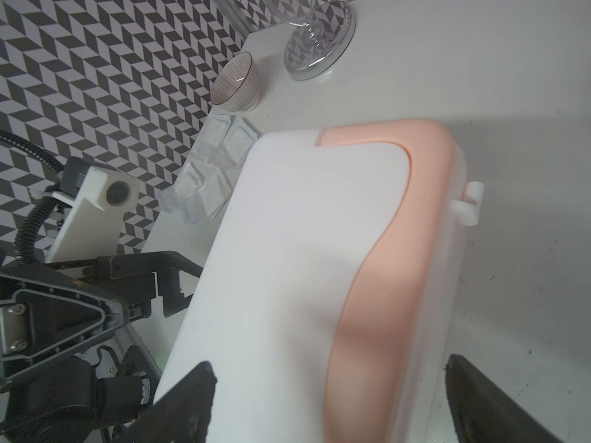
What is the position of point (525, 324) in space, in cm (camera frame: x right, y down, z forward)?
(18.3, 7.6, 18.2)

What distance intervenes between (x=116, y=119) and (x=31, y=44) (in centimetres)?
13.9

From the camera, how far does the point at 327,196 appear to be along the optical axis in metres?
0.14

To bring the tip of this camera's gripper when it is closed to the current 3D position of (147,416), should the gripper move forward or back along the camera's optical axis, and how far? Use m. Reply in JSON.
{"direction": "back", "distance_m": 0.022}

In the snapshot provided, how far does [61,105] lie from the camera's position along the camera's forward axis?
49.2 cm

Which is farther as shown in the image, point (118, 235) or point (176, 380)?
point (118, 235)

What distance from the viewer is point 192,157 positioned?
23.50 inches

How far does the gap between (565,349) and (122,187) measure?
0.38 meters

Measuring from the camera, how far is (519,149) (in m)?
0.23

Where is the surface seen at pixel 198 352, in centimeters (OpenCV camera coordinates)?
(-6.4, 8.2, 16.8)

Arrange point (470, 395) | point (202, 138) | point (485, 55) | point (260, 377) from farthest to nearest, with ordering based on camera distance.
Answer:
point (202, 138) → point (485, 55) → point (260, 377) → point (470, 395)

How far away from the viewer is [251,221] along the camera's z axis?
17.9cm

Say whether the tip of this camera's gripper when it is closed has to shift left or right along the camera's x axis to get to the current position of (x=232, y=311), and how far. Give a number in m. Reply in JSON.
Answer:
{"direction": "left", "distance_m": 0.047}

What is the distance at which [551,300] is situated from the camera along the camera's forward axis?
178mm

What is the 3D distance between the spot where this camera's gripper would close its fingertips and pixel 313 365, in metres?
0.04

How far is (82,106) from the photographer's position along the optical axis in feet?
1.68

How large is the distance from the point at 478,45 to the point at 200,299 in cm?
40.2

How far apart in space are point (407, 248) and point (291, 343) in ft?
0.25

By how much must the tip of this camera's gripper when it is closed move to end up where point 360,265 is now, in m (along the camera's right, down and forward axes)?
(0.026, -0.034, 0.026)

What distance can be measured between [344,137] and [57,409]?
1.403 feet

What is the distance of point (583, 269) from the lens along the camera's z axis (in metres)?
0.17

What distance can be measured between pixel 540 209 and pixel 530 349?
0.365ft

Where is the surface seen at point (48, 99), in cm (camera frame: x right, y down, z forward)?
(-43.8, -20.2, 48.0)

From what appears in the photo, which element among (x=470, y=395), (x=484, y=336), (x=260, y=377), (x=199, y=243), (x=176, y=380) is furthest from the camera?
(x=199, y=243)

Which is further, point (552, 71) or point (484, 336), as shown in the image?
point (552, 71)

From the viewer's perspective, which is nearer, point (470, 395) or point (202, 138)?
point (470, 395)

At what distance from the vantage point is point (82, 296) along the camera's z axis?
17.2 centimetres
